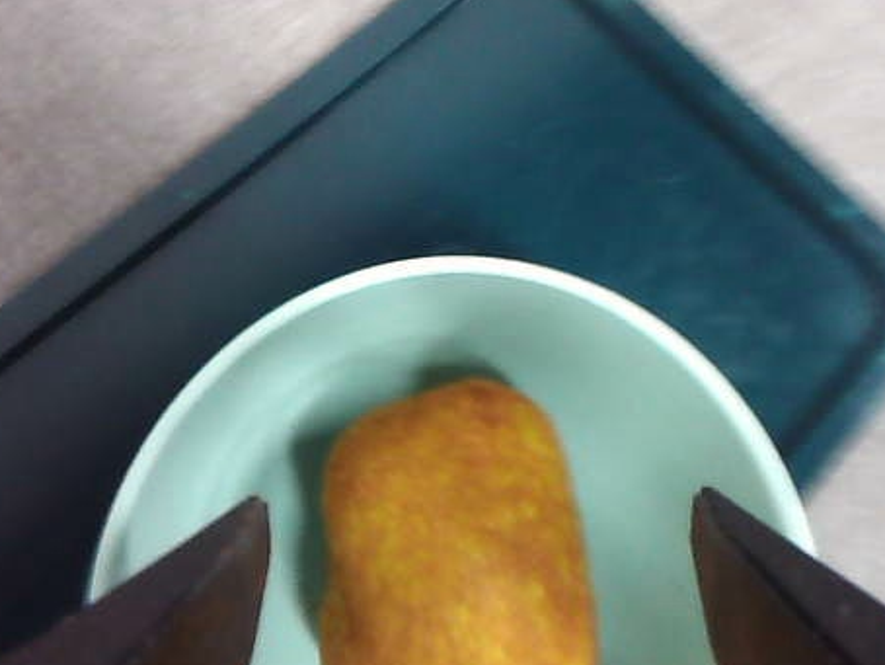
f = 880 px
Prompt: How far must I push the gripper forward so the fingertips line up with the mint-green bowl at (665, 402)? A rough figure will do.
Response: 2 in

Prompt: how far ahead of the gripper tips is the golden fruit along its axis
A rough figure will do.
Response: 1 in

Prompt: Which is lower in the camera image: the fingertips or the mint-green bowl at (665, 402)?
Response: the fingertips

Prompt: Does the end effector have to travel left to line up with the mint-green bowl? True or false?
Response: false

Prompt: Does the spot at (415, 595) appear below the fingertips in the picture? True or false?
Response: true

